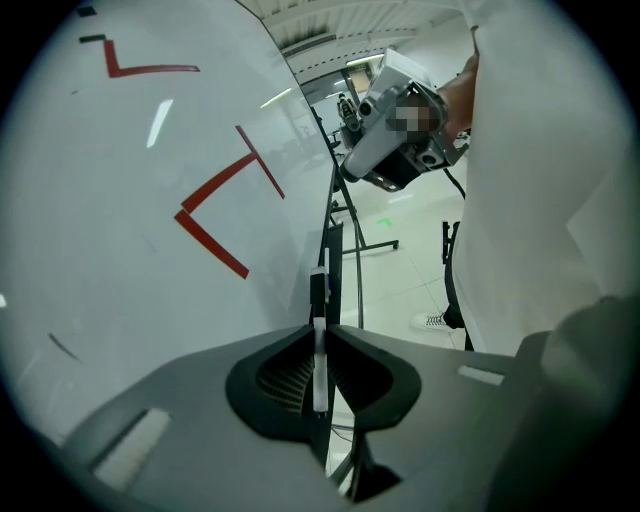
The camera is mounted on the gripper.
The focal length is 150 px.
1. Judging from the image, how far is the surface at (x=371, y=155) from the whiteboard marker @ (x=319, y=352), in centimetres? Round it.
Approximately 18 cm.
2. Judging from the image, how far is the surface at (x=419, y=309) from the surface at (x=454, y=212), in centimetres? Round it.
Approximately 121 cm.
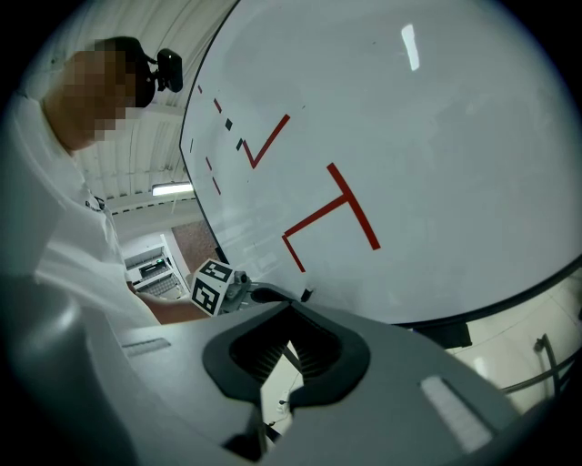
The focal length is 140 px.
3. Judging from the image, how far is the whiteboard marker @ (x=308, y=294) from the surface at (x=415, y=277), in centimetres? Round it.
Approximately 16 cm.
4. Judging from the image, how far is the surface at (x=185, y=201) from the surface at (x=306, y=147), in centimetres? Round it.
Approximately 353 cm.
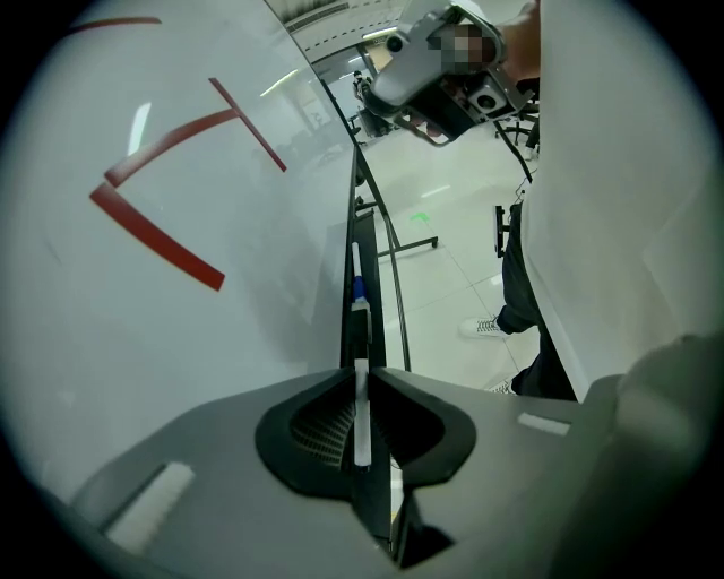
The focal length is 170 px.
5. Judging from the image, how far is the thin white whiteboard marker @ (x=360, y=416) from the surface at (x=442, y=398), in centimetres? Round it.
Approximately 7 cm.
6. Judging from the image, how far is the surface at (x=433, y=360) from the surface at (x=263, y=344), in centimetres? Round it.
Approximately 90 cm.
